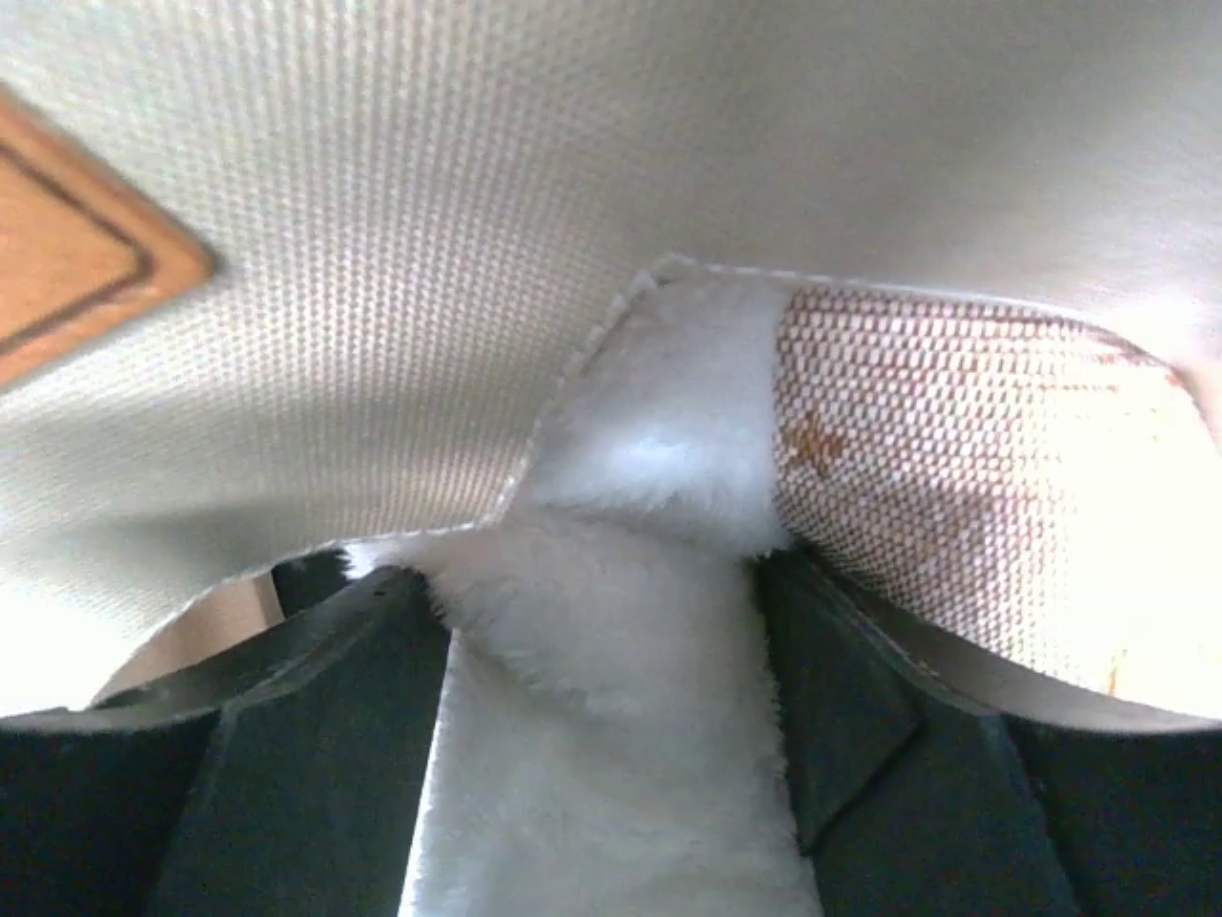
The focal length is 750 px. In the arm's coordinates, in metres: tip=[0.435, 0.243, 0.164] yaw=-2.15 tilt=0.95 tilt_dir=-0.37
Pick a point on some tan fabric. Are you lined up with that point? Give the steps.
Tan fabric: at (990, 459)
Where the gripper would land if it went straight down: (605, 556)
Gap right in the image ~ 0.066 m
Gap up in the image ~ 0.017 m
Image right, in the arm's axes = (cos(yaw), sin(yaw)) = (cos(-2.15), sin(-2.15)) = (-0.547, -0.837)
Image up, in the arm's axes = (-sin(yaw), cos(yaw)) = (0.837, -0.547)
Move = gap right * image right + gap up * image up = 0.066 * (-0.547, -0.837) + 0.017 * (0.837, -0.547) = (-0.022, -0.065) m
New position = tip + move = (0.435, 0.243) + (-0.022, -0.065) = (0.413, 0.178) m
Length of the move = sqrt((-0.022)**2 + (-0.065)**2) = 0.069 m
Lined up (within 0.02 m)? 0.069 >= 0.02, so no
